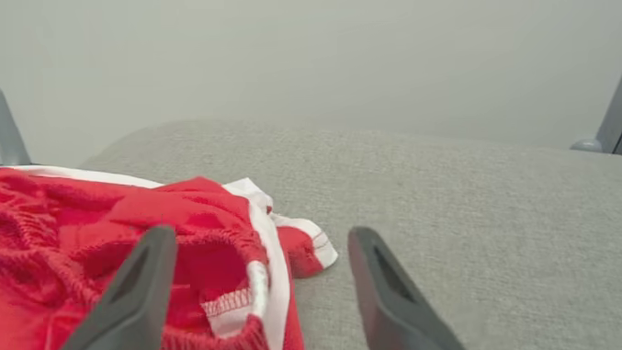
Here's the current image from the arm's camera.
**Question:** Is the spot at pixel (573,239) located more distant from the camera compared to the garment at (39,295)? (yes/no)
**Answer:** Yes.

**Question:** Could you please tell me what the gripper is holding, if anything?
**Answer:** Nothing, its jaws are open

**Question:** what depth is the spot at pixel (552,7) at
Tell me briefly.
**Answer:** 0.55 m, roughly.

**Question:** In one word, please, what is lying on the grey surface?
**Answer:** Garment

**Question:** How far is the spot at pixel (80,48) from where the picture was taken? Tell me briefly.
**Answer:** Looks like 0.74 m.

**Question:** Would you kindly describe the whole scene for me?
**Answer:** A crumpled red garment with white trim lies on the left side of a grey, fabric-like surface. Two blurry gripper fingers are spread apart in the foreground. Behind the surface is a plain pale background, with parts of grey posts at the left and right edges.

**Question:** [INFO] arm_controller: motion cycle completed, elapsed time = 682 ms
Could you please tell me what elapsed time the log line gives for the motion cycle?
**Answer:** The elapsed time in the log line is 682 ms.

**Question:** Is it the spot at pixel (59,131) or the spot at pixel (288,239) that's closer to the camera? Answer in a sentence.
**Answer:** The spot at pixel (288,239) is nearer.

